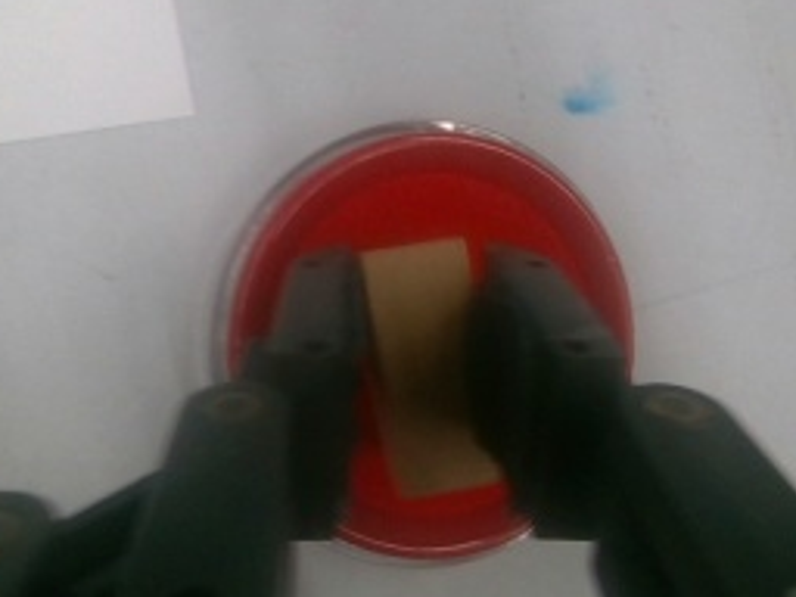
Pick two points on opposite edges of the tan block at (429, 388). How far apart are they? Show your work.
Real span ~ 3.5 cm
Endpoints: (410, 246), (443, 493)
Span in the image = sqrt((443 - 410)**2 + (493 - 246)**2) = 249 px
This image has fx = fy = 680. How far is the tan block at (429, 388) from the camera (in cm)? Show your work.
Distance = focal length * real span / span in the image = 680 * 3.5 / 249 = 9.6 cm
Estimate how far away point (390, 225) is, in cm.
12.1
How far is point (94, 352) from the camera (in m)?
0.12
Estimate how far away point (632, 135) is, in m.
0.15
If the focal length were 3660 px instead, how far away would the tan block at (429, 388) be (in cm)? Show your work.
Distance = focal length * real span / span in the image = 3660 * 3.5 / 249 = 51.4 cm
